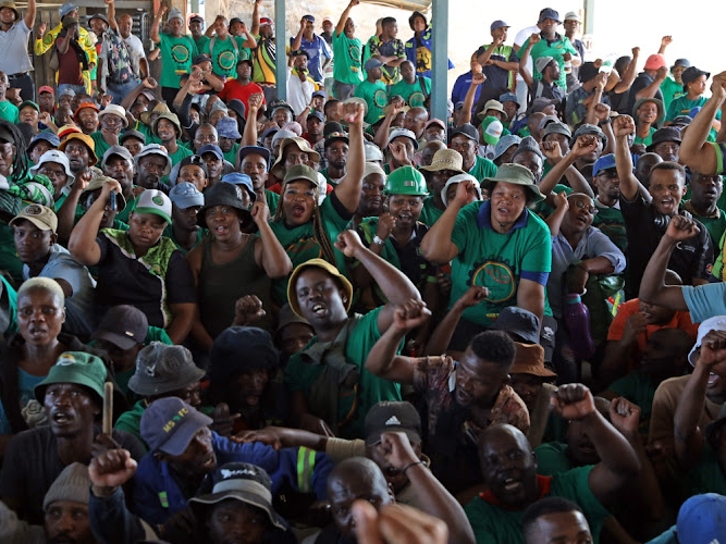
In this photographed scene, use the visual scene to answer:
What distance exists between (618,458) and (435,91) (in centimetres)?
600

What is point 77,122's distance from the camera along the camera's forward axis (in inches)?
327

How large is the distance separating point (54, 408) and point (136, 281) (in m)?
1.46

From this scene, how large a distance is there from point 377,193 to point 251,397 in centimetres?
232

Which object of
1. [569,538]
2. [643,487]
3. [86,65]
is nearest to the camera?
[569,538]

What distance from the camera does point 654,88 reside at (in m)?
10.1

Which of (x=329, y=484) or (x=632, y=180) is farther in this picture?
(x=632, y=180)

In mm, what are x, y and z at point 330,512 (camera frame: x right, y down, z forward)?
(-116, 859, 3252)

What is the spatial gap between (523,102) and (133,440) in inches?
302

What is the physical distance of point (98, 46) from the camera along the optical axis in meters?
10.7

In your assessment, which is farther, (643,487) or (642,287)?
(642,287)

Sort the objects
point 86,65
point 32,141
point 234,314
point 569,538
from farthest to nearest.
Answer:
point 86,65 → point 32,141 → point 234,314 → point 569,538

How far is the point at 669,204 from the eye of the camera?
5.52 metres

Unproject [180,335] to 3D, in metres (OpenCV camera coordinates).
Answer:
(-0.94, 0.33, 4.72)

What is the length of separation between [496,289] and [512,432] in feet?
4.77

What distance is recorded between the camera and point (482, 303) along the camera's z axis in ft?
15.3

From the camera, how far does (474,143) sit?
7.64 meters

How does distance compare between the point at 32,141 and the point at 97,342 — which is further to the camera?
the point at 32,141

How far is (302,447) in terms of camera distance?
3.49 m

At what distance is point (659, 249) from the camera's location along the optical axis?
432 centimetres

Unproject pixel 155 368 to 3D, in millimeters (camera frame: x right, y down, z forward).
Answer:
(-854, 396, 3761)

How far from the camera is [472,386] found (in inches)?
140

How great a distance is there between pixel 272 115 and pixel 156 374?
5477 mm
